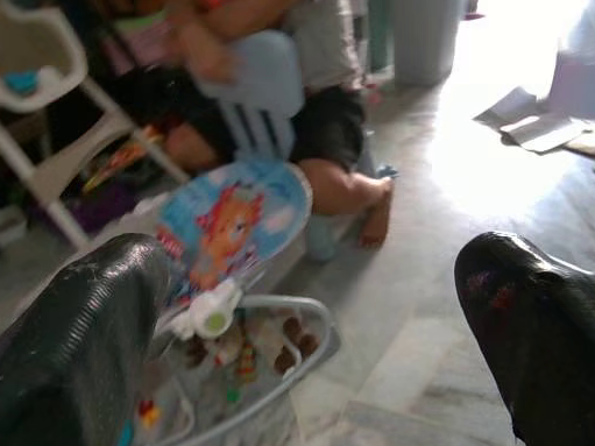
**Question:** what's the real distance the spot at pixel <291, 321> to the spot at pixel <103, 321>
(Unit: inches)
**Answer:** Best guess: 36.7 in.

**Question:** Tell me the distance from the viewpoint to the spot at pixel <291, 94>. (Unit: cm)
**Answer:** 97.4 cm.

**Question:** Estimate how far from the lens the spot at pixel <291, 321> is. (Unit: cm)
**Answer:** 97.9 cm, roughly.

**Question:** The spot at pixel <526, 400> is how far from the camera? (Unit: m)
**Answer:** Roughly 0.077 m from the viewpoint.

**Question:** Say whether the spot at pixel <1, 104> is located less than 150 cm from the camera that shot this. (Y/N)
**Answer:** Y

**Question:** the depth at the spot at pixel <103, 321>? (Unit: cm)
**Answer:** About 6.8 cm from the camera.

